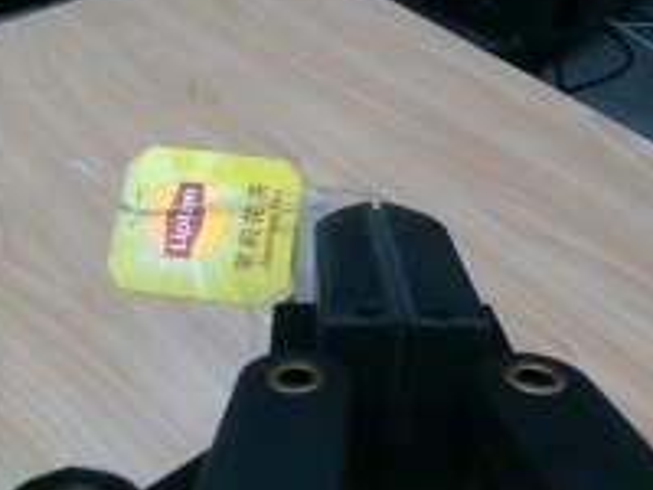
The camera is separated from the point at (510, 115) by 18.3in.
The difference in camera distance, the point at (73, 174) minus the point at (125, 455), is 4.2in.
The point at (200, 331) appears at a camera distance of 12.5in.
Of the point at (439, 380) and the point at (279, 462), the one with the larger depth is the point at (439, 380).
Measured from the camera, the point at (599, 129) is 18.4in away.
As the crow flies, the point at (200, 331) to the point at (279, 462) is 10.3in.
